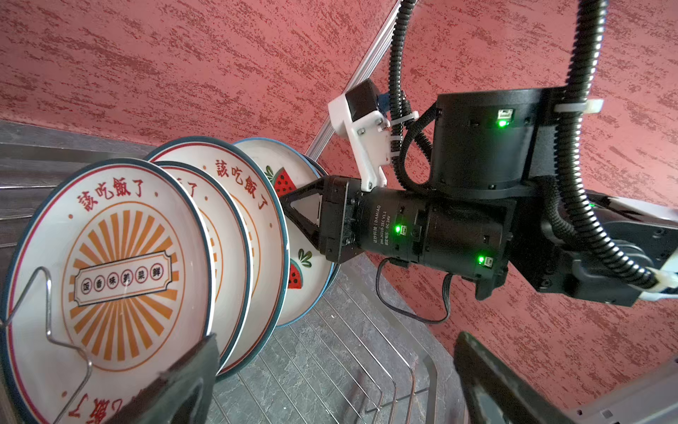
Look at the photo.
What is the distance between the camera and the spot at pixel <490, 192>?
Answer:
143 mm, roughly.
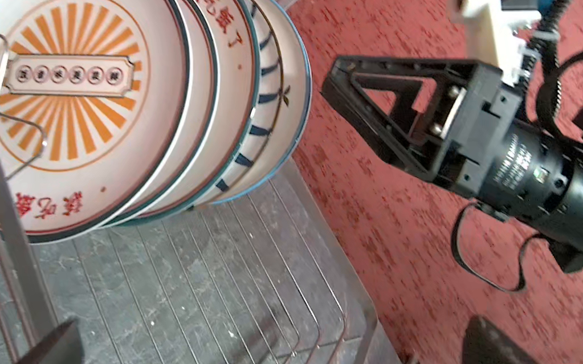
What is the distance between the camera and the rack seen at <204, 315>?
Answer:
376 mm, roughly.
